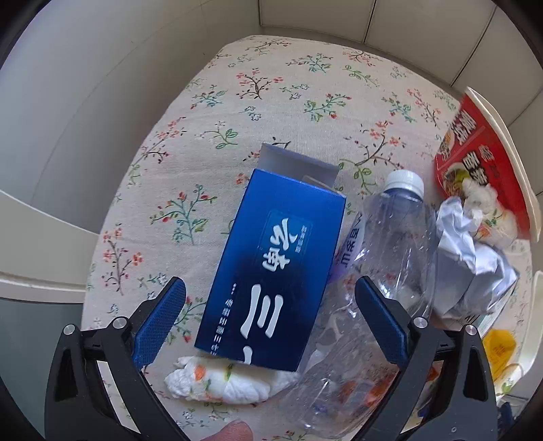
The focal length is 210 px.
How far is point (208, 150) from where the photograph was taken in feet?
0.534

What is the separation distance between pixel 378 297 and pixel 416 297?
3.4 cm

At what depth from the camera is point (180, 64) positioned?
1.050 feet

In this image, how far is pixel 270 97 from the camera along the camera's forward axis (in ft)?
0.583

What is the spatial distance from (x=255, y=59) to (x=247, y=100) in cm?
8.7

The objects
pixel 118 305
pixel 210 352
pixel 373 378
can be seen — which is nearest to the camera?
pixel 210 352

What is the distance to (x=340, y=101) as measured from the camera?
0.173 m

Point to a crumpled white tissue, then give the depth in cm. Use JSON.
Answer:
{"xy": [220, 380], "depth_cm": 9.5}

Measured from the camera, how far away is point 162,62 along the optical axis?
0.887ft

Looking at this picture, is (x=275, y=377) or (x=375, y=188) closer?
(x=275, y=377)

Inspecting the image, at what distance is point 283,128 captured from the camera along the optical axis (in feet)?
0.542

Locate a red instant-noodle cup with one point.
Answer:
(474, 163)

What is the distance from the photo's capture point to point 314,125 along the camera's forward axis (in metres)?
0.165

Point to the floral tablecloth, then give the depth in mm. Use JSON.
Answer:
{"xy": [271, 102], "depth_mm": 175}

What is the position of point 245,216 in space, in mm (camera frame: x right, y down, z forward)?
(-14, -3, 109)

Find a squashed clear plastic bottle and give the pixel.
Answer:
(383, 265)

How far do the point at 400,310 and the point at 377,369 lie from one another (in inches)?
3.39

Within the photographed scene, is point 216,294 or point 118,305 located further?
point 118,305

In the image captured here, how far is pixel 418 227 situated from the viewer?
98 millimetres

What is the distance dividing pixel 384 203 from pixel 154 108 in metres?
0.415

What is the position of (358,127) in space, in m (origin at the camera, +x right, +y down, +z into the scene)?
(0.079, -0.086, 0.164)

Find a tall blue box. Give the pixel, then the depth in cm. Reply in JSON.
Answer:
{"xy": [274, 271], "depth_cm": 10.2}
